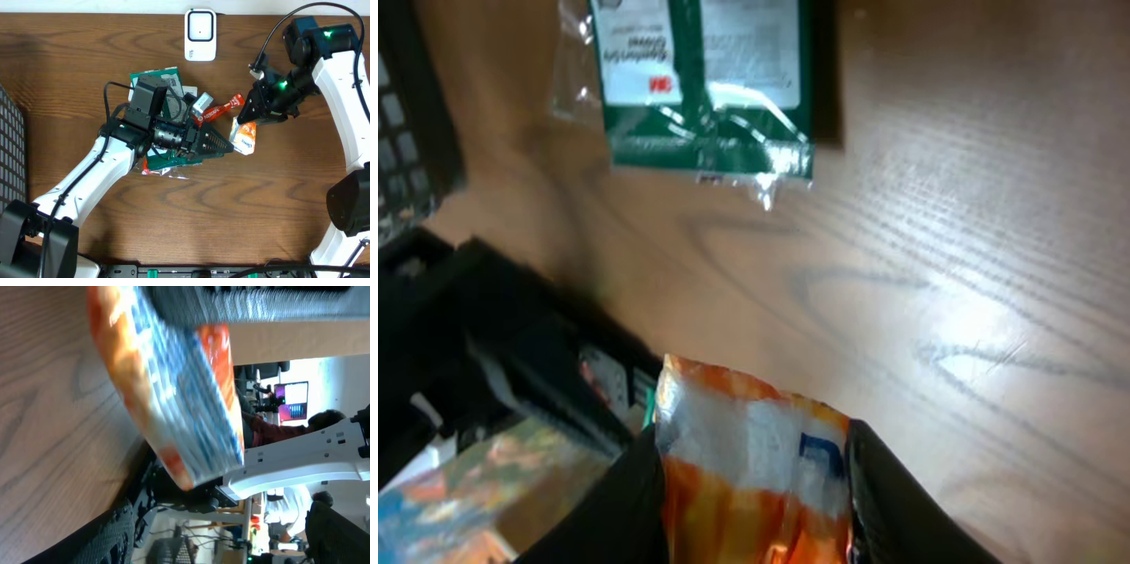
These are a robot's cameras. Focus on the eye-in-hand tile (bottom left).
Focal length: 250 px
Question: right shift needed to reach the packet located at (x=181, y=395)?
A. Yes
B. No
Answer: B. No

